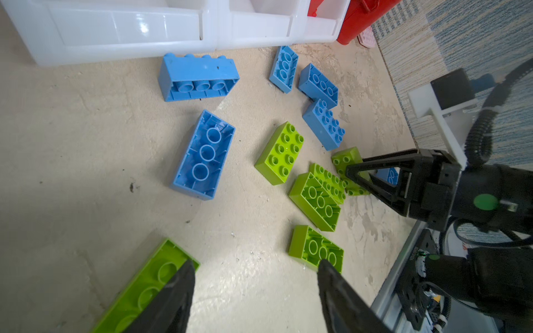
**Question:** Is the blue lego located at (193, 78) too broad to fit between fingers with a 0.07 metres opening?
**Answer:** no

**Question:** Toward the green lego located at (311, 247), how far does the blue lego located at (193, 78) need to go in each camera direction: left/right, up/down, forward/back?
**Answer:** 0.110 metres to the right / 0.149 metres down / 0.050 metres forward

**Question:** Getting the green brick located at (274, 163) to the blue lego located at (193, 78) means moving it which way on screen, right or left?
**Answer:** left

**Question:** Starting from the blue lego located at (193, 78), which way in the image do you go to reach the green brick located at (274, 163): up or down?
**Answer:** down

